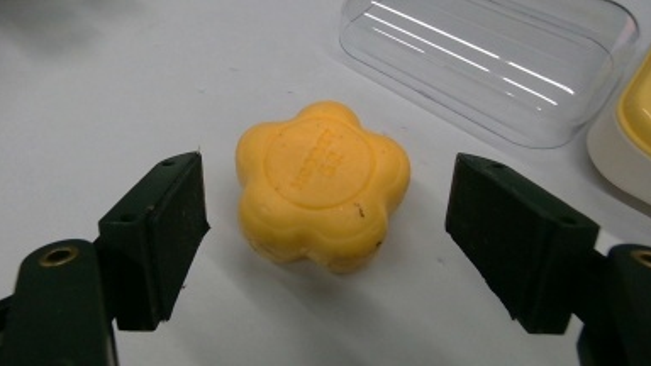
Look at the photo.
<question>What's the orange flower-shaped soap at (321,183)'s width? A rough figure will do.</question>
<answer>6 centimetres</answer>
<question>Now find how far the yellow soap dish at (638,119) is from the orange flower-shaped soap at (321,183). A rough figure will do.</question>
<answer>12 centimetres</answer>
